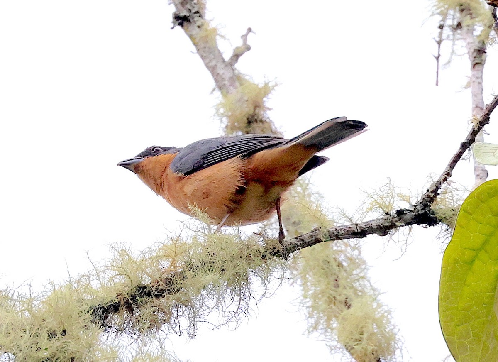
The bird near <237, 171> from the surface at <214, 305>, distance?
Answer:
9.6 centimetres.
Estimate the distance from the camera to the bird near <237, 171>.
Answer:
47.8 centimetres.
Tell me the distance from the viewpoint to the surface at <468, 244>.
Answer:
34.9 centimetres.
Depth order question: does the bare twig near <438, 45> come after the surface at <218, 284> going away from the camera?
Answer:
Yes.
Tell me the depth offset from the surface at <214, 305> to the surface at <257, 187>.
Answer:
6.7 centimetres.
